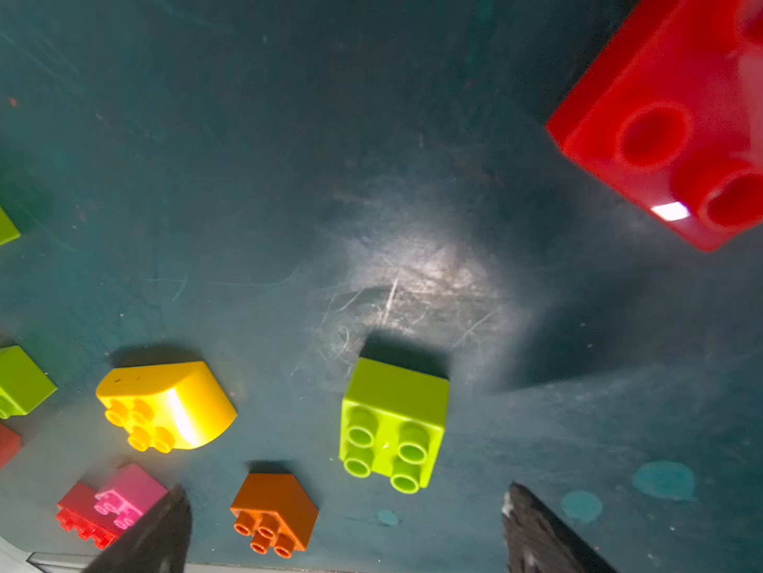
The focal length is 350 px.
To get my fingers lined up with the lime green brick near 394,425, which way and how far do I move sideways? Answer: 1.6 centimetres right.
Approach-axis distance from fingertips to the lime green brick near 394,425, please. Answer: 1.9 centimetres.
